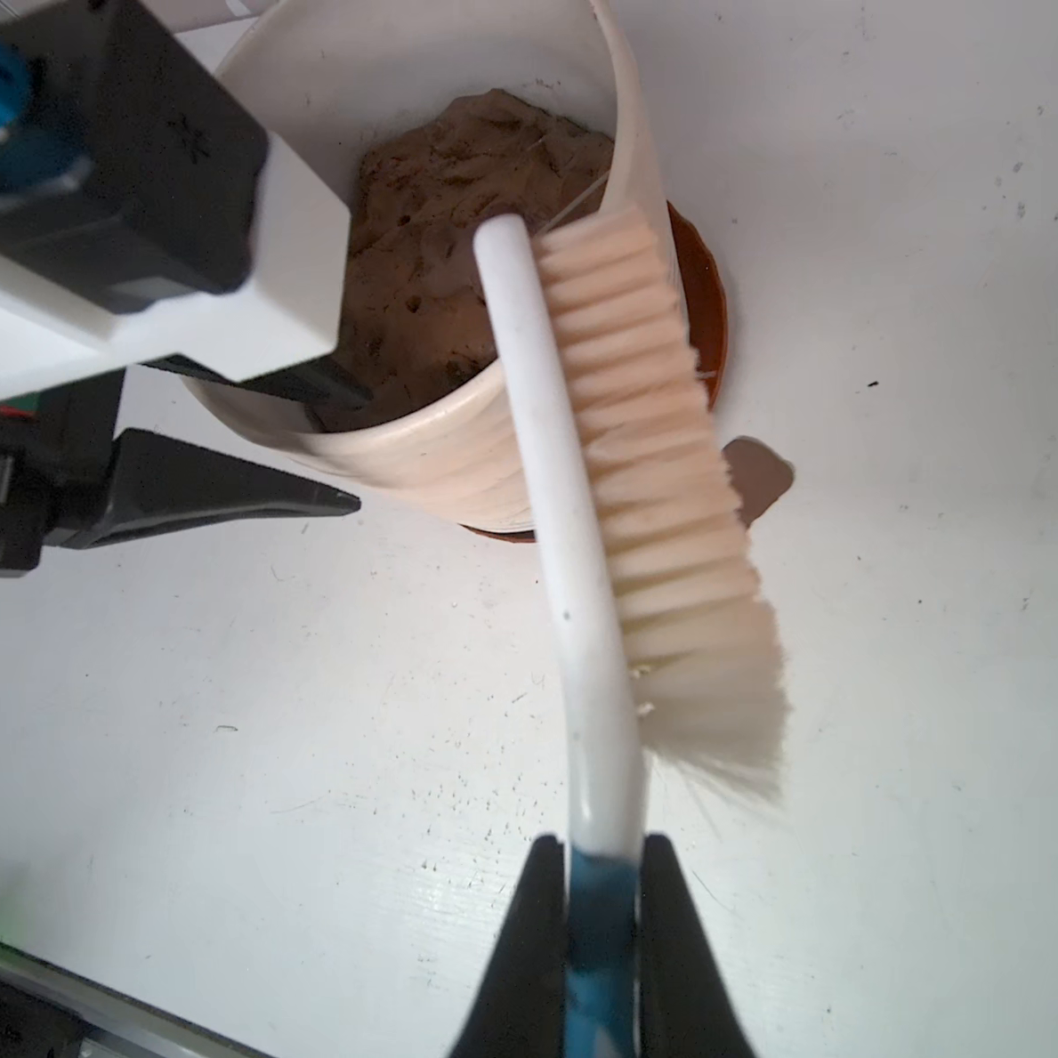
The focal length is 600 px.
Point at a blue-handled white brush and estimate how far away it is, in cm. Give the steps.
Pixel: (663, 617)
Edge pixels: (556, 641), (772, 617)
Apparent size = √((772 − 556)² + (641 − 617)²) = 217 px
Real size ≈ 3.1 cm
Distance = focal length × real size ÷ apparent size = 600 × 3.1 ÷ 217 = 8.6 cm
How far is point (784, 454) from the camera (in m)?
0.330
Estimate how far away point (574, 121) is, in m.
0.287
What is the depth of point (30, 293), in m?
0.102
